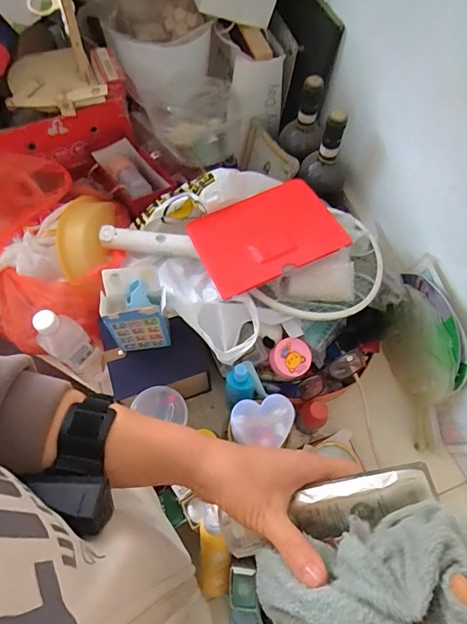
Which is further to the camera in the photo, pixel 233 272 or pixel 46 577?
pixel 233 272

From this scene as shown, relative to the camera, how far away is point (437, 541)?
219 mm

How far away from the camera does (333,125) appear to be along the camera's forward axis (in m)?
0.644

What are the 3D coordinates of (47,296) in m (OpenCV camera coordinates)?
(-0.300, -0.026, 0.647)

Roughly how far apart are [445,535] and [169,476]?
19.1 cm

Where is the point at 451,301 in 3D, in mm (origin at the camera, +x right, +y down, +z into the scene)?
(315, -16, 578)

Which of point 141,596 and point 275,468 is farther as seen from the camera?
point 275,468

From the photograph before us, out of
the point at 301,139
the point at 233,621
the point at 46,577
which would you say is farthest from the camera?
the point at 301,139

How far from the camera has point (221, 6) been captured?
68.8cm

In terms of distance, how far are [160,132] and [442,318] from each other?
53.2cm

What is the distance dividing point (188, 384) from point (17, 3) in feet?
2.123

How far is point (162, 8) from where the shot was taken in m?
0.669

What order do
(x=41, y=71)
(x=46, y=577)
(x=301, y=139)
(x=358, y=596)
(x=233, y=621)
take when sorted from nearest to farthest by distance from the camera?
(x=46, y=577), (x=358, y=596), (x=233, y=621), (x=41, y=71), (x=301, y=139)

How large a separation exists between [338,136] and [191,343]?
424mm

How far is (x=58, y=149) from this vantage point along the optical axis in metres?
0.734

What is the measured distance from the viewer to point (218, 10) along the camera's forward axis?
0.690 meters

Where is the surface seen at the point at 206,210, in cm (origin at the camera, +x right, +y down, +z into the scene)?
(-4.4, -16.4, 65.1)

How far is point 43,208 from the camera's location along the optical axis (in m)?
0.693

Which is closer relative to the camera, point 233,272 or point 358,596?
point 358,596

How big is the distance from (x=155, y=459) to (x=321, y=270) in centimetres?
38.9

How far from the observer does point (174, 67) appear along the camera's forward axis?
0.711 m

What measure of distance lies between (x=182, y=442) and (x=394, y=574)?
162 millimetres

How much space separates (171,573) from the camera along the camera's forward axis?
310 mm
